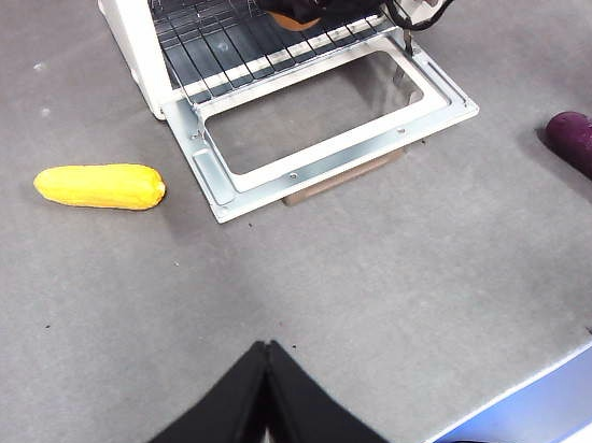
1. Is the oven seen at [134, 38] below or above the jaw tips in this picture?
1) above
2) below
1)
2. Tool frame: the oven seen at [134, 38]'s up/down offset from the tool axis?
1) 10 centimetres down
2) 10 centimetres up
2)
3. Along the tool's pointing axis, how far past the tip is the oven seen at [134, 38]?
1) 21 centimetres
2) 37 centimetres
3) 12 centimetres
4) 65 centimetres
2)
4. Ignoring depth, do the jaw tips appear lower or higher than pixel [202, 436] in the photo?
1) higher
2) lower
1)
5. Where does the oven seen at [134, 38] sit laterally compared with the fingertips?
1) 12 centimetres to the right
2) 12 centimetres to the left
2)
